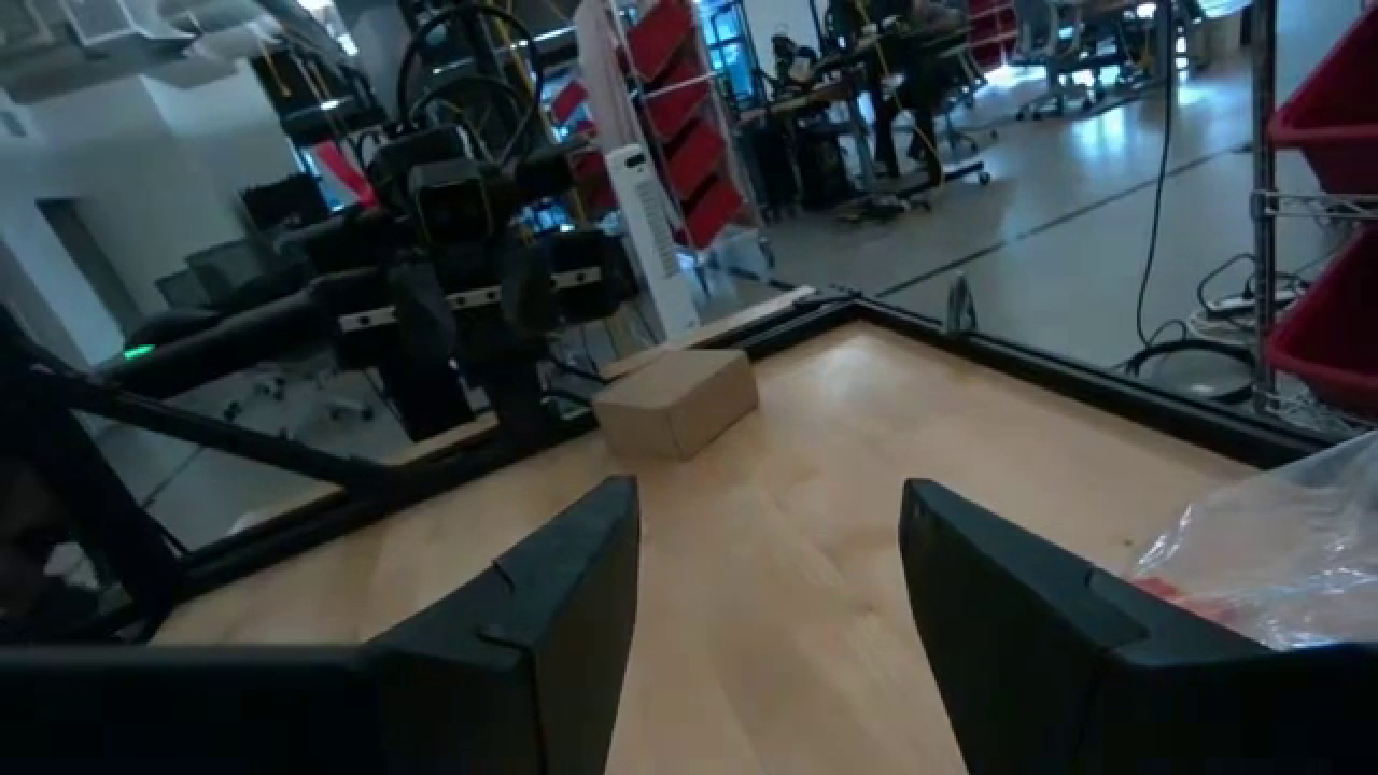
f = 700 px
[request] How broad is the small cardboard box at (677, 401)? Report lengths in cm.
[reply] 14.6 cm
